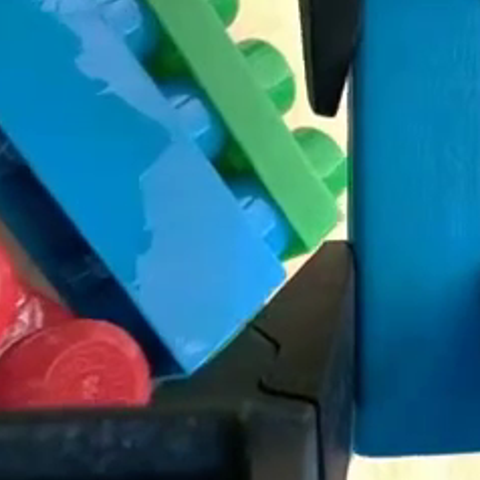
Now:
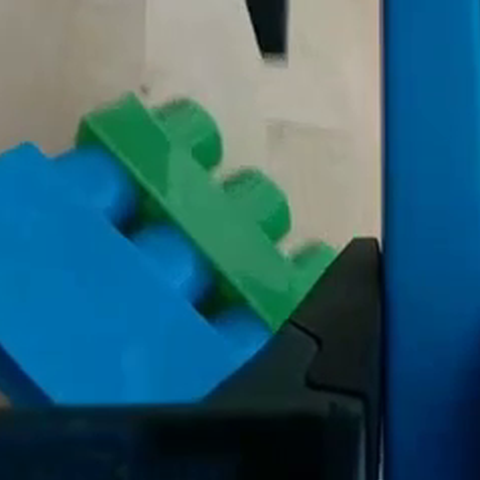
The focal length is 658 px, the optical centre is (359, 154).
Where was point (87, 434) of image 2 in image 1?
on the gripper
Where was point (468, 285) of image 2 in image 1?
on the gripper
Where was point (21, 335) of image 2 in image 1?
out of view
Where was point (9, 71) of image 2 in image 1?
out of view
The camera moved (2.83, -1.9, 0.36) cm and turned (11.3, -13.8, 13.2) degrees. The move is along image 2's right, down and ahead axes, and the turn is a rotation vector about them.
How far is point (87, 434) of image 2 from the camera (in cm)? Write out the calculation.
Same point in image 1: it moves with the camera, so can't triangulate
Depth ≈ 3.6 cm
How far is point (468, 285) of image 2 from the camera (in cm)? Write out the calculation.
Same point in image 1: it moves with the camera, so can't triangulate
Depth ≈ 8.5 cm
